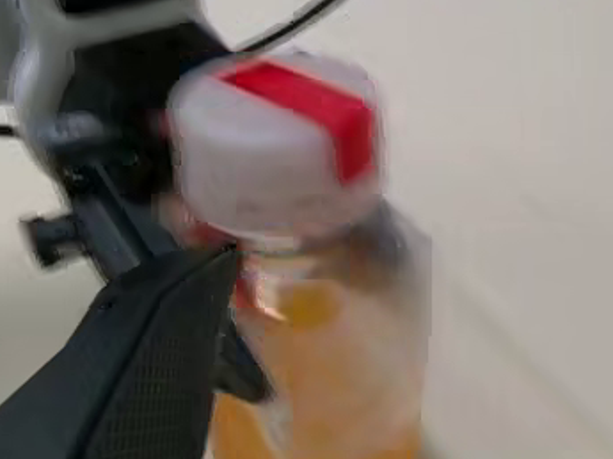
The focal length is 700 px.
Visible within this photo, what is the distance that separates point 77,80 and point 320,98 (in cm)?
9.5

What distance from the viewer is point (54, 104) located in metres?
0.207

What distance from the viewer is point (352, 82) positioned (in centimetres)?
13.8

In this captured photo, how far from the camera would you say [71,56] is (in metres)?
0.196

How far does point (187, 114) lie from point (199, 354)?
6.0 centimetres

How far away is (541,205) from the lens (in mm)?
406

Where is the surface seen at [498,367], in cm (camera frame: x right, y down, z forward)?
(8.8, 6.3, 31.5)

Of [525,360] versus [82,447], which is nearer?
[82,447]

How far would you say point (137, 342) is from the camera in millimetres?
72

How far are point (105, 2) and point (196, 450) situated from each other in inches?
5.13

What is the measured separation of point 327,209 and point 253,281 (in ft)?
0.079

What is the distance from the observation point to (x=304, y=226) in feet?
0.432

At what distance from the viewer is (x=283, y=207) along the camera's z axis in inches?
5.05

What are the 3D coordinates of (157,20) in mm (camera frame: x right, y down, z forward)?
(-40, -57, 194)

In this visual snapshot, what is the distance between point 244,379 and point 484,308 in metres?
0.217

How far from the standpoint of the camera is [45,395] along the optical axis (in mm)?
66

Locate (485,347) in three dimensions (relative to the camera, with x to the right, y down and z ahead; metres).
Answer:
(0.084, 0.055, 0.324)

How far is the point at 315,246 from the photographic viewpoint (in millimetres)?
136

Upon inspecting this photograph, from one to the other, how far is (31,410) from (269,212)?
0.226 feet
